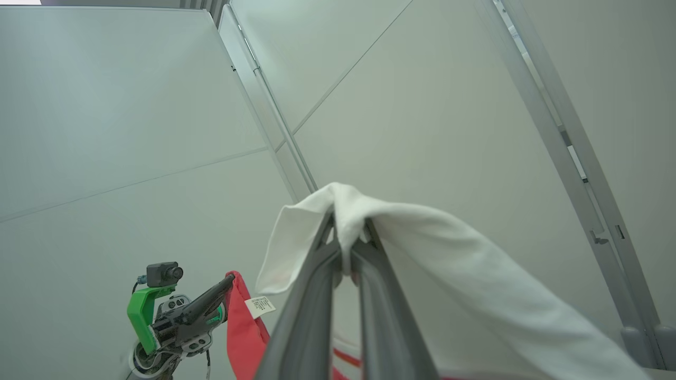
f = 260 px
Which is nearer to the camera, would you say: the spot at pixel (459, 212) or the spot at pixel (232, 224)? -> the spot at pixel (459, 212)
Can you measure the spot at pixel (309, 183) to the spot at pixel (232, 224), in cm? -> approximately 37.3 centimeters
What's the 3D distance the spot at pixel (459, 212) to the spot at pixel (480, 212), in cm? -> approximately 5.7 centimeters
